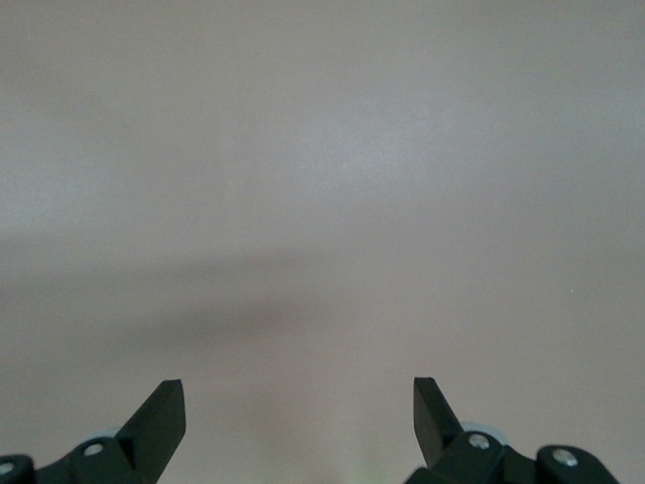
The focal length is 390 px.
- the spot at column 387, row 428 range from camera (m): 0.697
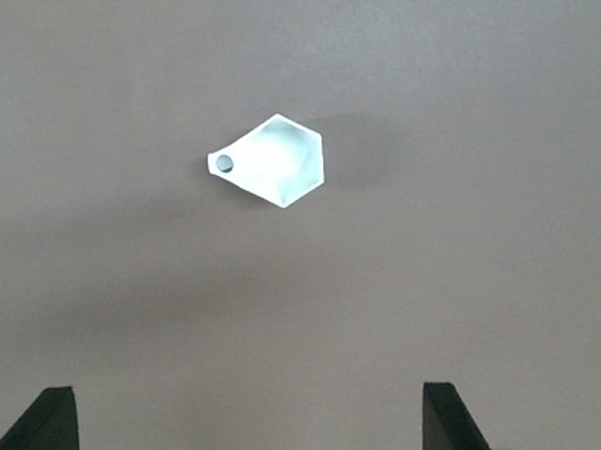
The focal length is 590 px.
- the spot at column 446, row 244 range from camera (m): 0.661
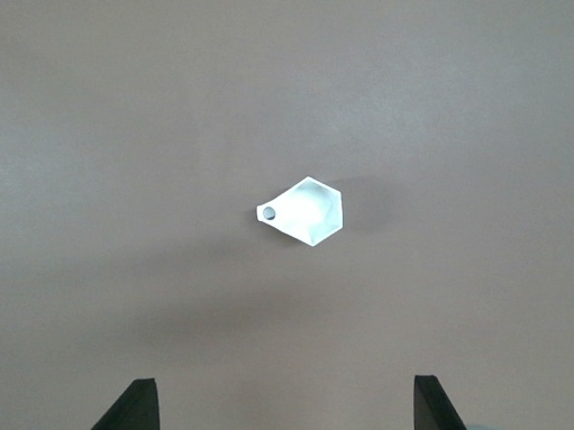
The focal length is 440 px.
- the spot at column 537, row 329 range from camera (m): 0.638
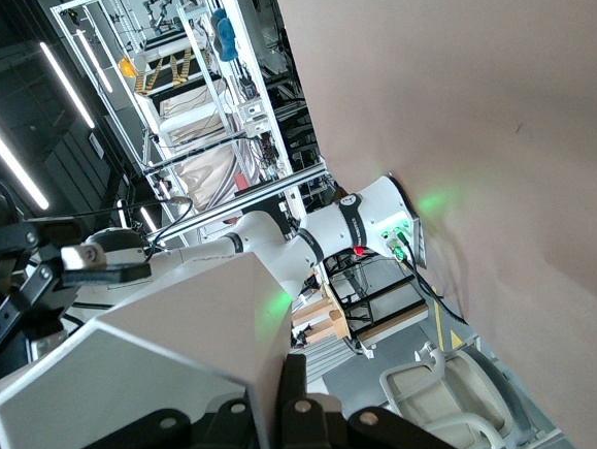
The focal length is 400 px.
- the spot at column 397, row 383 range from camera (m): 1.815
